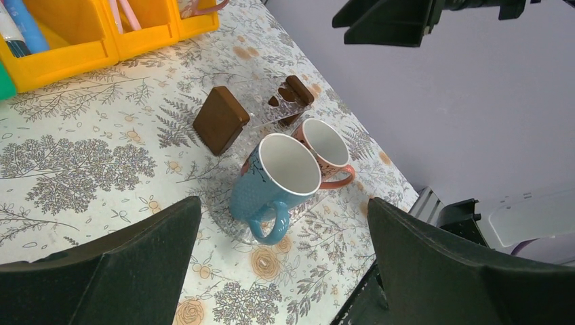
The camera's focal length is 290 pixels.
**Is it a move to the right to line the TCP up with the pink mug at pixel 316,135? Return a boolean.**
true

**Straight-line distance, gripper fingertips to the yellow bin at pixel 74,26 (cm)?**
37.3 centimeters

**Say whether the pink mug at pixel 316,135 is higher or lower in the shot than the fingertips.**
higher

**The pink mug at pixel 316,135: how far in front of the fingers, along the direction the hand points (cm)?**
21.4 centimeters

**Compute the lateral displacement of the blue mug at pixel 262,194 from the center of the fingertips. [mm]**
25 millimeters to the left

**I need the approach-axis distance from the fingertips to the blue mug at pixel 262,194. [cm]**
9.0 centimeters

